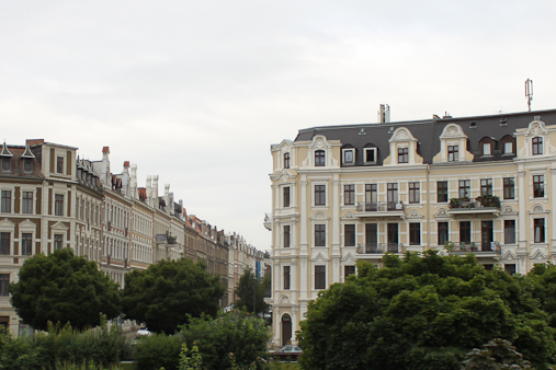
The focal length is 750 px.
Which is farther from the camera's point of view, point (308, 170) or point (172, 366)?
point (308, 170)

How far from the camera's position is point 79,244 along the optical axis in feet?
198

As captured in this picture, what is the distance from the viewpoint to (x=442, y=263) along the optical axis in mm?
22143

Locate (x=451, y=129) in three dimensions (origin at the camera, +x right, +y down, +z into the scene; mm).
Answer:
(12330, -3890, 56428)

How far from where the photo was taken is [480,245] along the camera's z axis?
54.7m

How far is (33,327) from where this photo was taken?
44269mm

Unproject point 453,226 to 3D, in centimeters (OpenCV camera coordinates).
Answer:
(1237, 301, 5533)

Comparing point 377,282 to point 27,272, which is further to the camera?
point 27,272

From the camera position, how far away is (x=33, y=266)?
145ft

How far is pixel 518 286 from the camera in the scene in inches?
829

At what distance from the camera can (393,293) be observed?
20384 millimetres

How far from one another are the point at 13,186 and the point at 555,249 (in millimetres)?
39013

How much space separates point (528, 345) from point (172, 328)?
3350cm

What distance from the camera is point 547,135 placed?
54.3 metres

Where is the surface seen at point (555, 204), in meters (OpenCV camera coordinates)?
(18.70, 1.41, 53.73)

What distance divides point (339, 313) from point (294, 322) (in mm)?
34704

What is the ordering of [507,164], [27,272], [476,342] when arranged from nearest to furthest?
[476,342] < [27,272] < [507,164]

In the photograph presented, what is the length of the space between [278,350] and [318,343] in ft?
92.6

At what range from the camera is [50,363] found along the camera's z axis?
107 ft

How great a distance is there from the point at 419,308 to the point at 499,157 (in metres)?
39.1

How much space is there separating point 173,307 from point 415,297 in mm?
31304

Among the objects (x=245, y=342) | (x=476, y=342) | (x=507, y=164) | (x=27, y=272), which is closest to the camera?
(x=476, y=342)

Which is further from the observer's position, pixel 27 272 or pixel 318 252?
pixel 318 252
